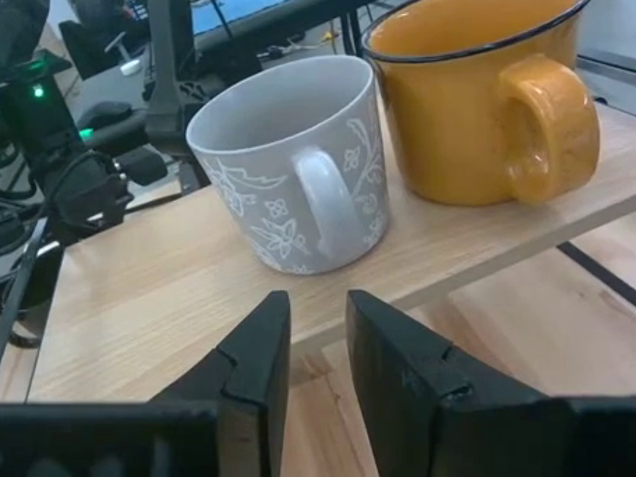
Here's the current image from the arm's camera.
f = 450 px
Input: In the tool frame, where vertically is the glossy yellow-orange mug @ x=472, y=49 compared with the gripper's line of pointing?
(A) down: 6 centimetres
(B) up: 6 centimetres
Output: B
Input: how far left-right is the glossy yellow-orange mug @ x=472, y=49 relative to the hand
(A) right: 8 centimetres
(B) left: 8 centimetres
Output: A
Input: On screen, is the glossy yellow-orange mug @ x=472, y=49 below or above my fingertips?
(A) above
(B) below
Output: A
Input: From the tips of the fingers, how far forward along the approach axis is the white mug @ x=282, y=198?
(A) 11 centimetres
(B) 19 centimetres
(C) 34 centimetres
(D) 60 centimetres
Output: A
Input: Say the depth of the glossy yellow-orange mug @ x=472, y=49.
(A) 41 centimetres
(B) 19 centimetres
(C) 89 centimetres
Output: B
